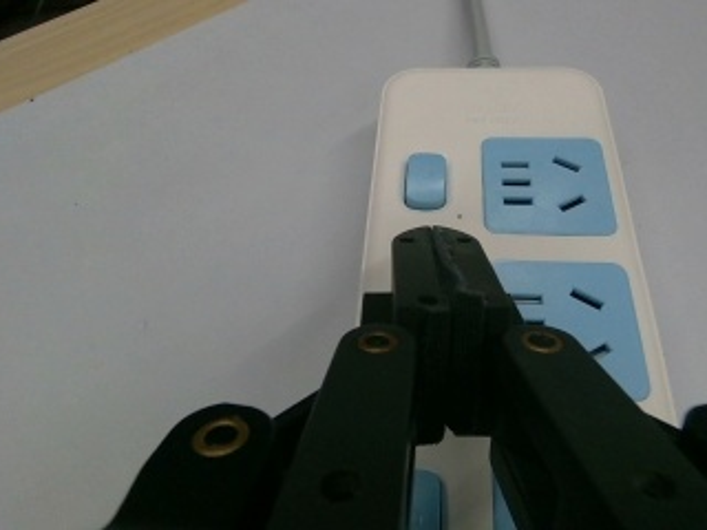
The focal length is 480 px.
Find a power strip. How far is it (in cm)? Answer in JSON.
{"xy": [496, 160], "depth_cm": 13.8}
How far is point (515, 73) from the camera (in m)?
0.156
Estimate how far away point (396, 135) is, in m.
0.146
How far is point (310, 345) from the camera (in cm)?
14.4
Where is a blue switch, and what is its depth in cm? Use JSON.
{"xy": [425, 173], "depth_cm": 13.4}
